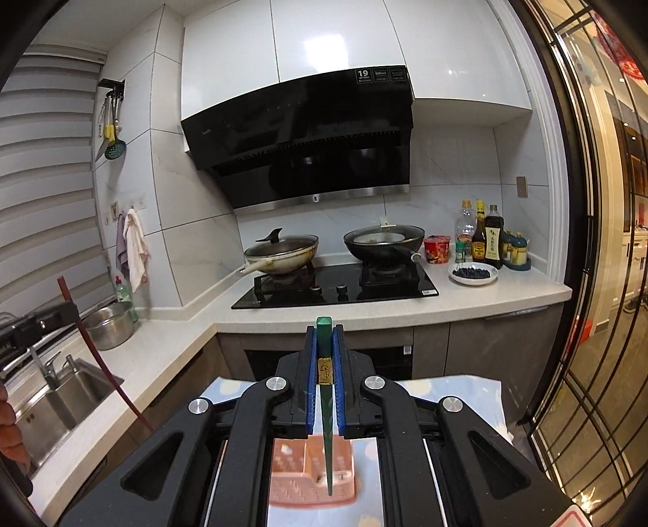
(1) What depth does the camera see the point at (218, 72) at? Use m. Roughly is fine.
Solution: Approx. 0.72 m.
(2) For the point at (151, 192) and the point at (397, 233), whose distance to the camera is larger?
Solution: The point at (397, 233).
(3) In this photo, does the point at (431, 333) lie less than 2 m from the point the shot was taken from?
Solution: Yes.
